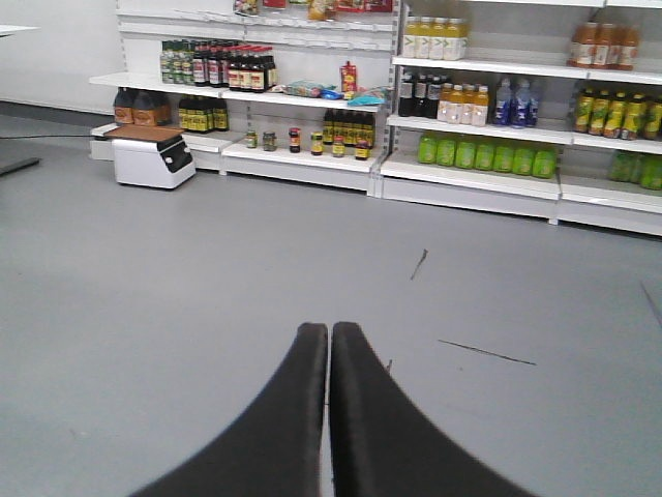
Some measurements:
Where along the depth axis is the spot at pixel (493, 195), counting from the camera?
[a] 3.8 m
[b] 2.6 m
b
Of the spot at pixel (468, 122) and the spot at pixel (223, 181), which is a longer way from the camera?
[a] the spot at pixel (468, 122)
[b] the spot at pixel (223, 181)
b
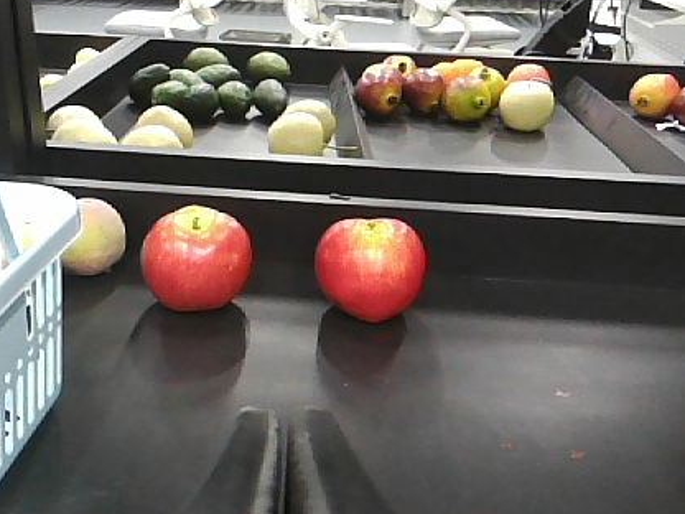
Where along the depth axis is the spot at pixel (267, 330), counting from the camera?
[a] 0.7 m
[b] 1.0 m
a
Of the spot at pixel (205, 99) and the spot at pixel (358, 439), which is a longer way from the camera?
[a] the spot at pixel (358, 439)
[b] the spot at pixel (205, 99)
b
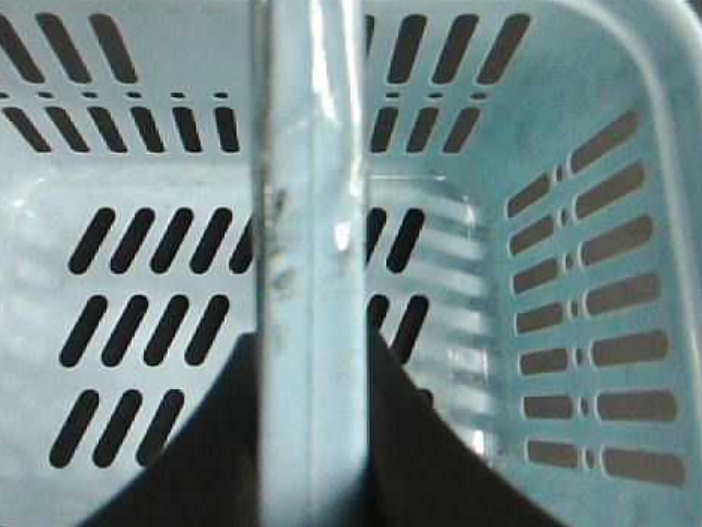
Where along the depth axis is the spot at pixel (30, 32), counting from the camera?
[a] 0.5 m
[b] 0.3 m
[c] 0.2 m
c
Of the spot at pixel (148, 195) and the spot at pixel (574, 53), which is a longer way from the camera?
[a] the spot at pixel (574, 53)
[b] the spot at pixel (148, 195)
b
